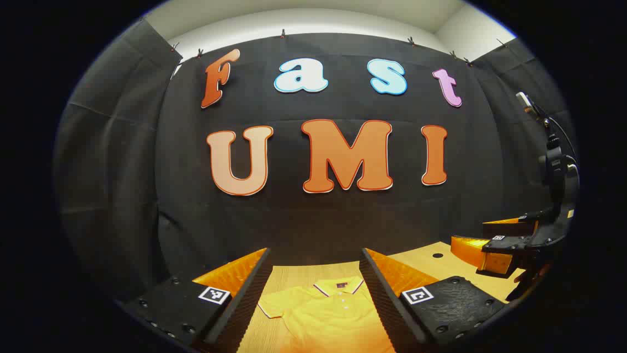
Q: How far away from the viewer does the surface at [198, 169] sit?
A: 323 mm B: 668 mm C: 464 mm D: 225 mm
A: B
Q: What's the distance to the surface at [285, 250] from the camera position?
A: 714 mm B: 235 mm C: 409 mm D: 135 mm
A: A
Q: Determine the distance from the surface at [451, 134] to the surface at [418, 67].
A: 174 mm B: 808 mm C: 291 mm D: 485 mm
A: D
